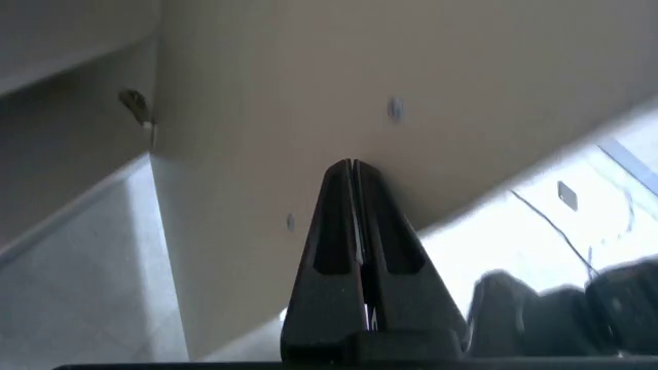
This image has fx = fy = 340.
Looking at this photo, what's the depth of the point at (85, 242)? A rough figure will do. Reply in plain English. Somewhere near 586 mm.
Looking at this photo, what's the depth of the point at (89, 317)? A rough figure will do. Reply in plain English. Somewhere near 541 mm.
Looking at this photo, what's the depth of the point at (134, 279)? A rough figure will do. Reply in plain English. Somewhere near 597 mm.
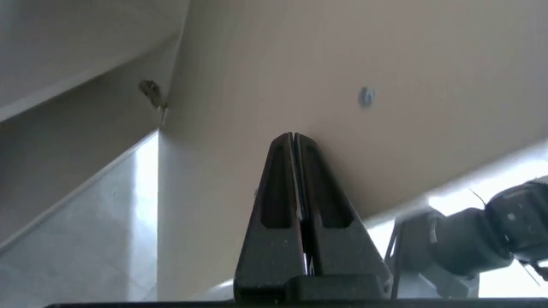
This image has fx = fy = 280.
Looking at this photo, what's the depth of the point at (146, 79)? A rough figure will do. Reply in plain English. Somewhere near 510 mm.
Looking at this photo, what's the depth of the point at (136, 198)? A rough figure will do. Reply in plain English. Somewhere near 642 mm.
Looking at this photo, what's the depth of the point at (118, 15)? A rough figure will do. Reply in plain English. Somewhere near 388 mm.
